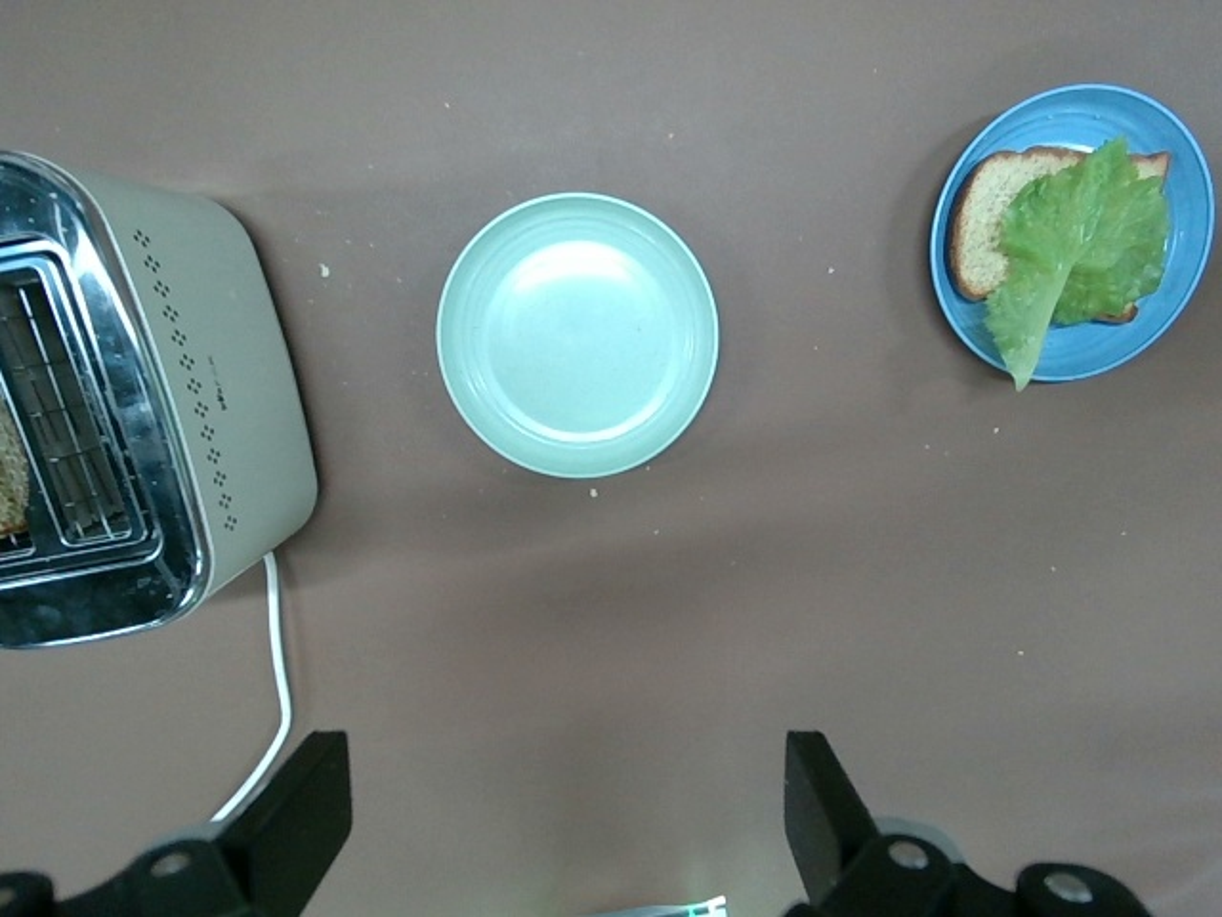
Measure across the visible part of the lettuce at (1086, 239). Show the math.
Physical size ≈ 14.3 cm
Edges: (985, 316), (1159, 185)
Size in pixels = √((1159 − 985)² + (316 − 185)²) = 218 px
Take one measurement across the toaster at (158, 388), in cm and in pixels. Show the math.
Physical size ≈ 24.5 cm
Edges: (158, 190), (158, 623)
Size in pixels = 623 − 190 = 433 px
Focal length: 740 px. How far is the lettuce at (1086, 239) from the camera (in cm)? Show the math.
Distance from the camera = focal length × physical size ÷ size in pixels = 740 × 14.3 ÷ 218 = 48.5 cm
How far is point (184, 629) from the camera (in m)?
0.589
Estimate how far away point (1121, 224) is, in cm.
48.9
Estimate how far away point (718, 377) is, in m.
0.552
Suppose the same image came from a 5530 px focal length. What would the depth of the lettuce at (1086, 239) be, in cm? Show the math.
Distance from the camera = focal length × physical size ÷ size in pixels = 5530 × 14.3 ÷ 218 = 362.7 cm
